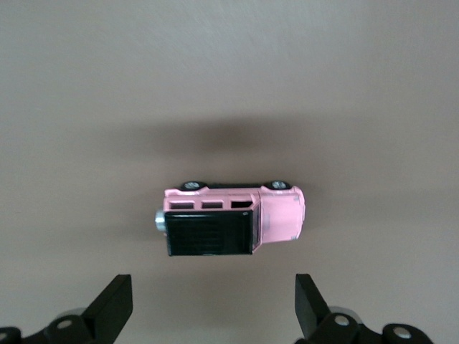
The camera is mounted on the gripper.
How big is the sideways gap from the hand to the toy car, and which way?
5mm to the left
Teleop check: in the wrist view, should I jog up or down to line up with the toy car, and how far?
23mm up
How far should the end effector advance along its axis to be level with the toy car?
56mm
